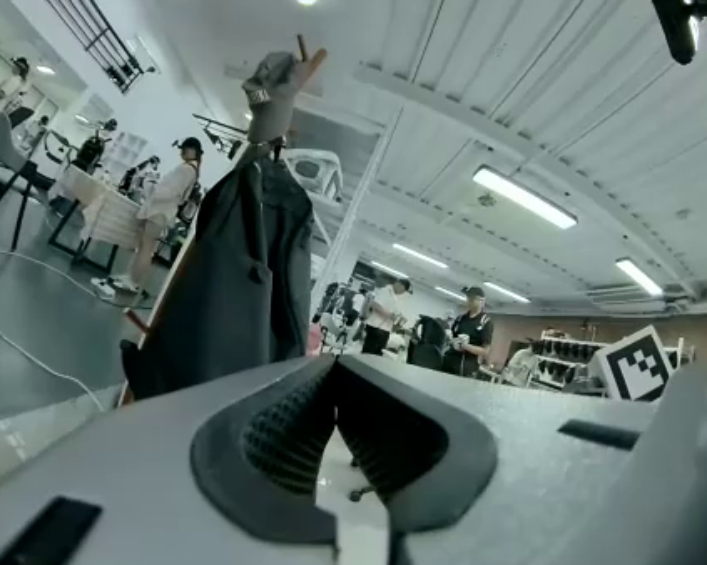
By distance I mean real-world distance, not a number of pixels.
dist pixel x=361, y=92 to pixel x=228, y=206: 2353 mm.
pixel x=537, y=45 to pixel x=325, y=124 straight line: 1495 mm.
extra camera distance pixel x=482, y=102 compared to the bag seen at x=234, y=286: 1271 mm.
